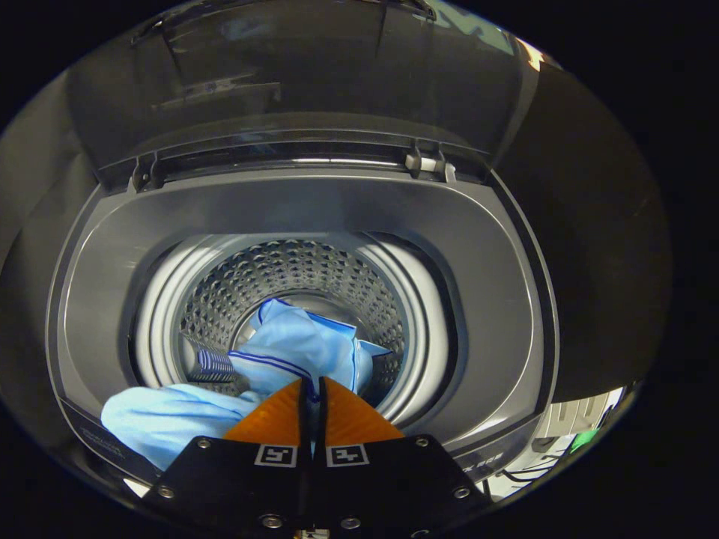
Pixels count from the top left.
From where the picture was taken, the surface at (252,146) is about 14.4 centimeters away.
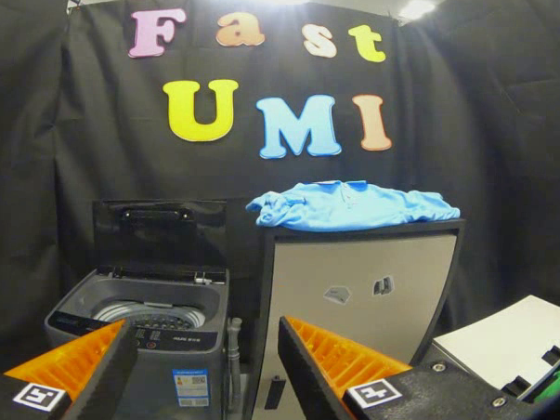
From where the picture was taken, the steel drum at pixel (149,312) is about 68.7 centimeters away.
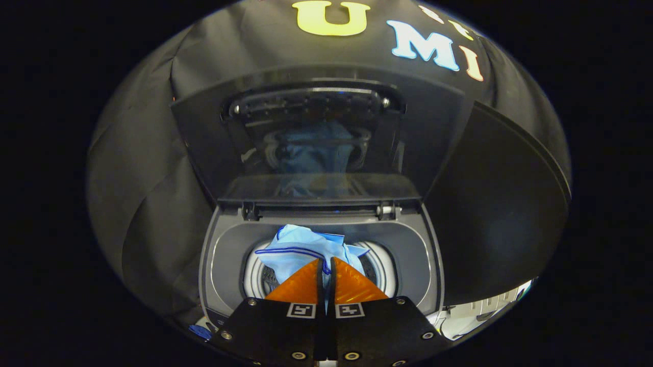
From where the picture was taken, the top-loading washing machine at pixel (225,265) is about 20.1 centimeters away.
